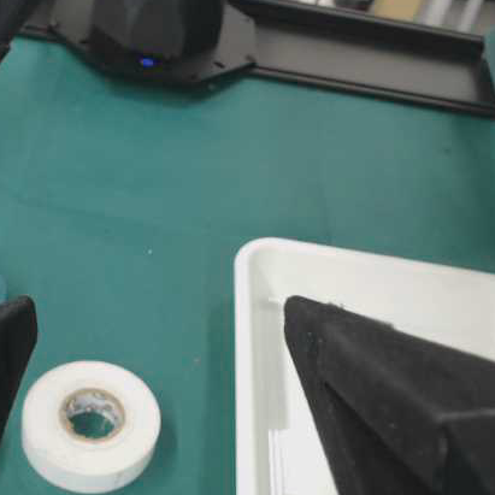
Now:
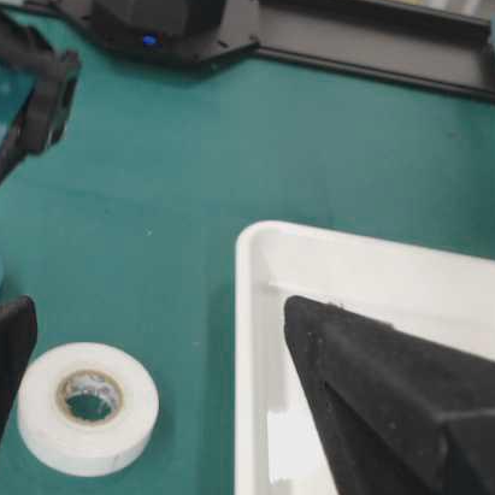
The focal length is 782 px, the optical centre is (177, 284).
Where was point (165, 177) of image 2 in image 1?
[165, 197]
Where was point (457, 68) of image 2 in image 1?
[451, 83]
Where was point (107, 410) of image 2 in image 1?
[110, 427]
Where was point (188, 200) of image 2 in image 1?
[187, 219]
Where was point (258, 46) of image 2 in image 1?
[255, 66]
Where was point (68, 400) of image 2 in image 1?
[71, 418]
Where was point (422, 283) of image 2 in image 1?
[420, 297]
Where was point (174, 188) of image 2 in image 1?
[173, 207]
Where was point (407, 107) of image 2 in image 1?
[403, 124]
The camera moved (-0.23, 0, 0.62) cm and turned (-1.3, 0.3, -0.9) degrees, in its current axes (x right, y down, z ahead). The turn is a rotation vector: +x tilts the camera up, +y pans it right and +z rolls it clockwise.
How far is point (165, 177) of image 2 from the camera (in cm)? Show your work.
Same point in image 1: (165, 197)
Lens distortion: small
With the camera's turn undone = (165, 197) rotated by (1.3, -0.3, 0.9) degrees = (162, 179)
Parallax in x = 162 − 165 = -3 px, too small to triangulate
Depth by eye ≈ 59.3 cm
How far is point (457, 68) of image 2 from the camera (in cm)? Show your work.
Same point in image 1: (451, 83)
Lens distortion: small
With the camera's turn undone = (451, 83) rotated by (1.3, -0.3, 0.9) degrees = (451, 69)
Parallax in x = 451 − 457 = -6 px, too small to triangulate
Depth by eye ≈ 80.6 cm
